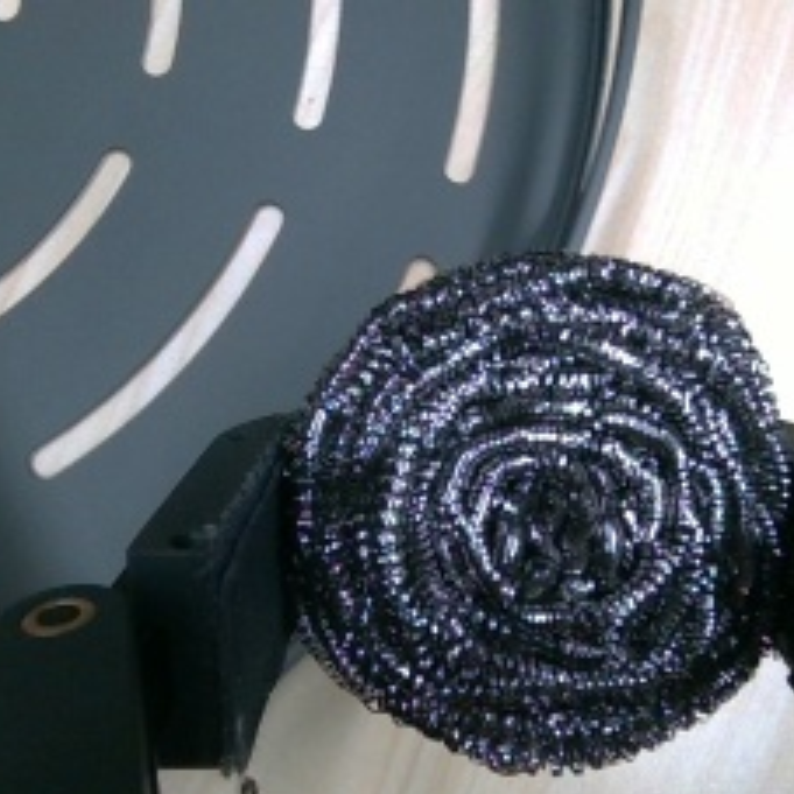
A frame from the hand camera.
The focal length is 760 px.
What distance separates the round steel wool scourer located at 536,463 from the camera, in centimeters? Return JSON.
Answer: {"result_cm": 8.1}
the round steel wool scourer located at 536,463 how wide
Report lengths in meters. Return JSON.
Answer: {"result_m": 0.054}
